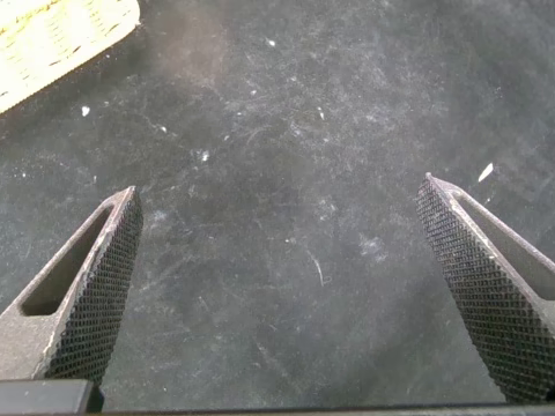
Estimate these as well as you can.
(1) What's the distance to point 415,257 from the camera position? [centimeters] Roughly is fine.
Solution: 29
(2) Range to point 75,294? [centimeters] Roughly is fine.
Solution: 8
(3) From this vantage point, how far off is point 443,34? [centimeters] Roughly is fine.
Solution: 36
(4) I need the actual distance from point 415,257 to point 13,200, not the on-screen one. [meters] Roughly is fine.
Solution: 0.28
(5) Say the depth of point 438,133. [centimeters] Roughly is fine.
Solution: 32
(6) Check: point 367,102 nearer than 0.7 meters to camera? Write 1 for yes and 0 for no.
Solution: 1
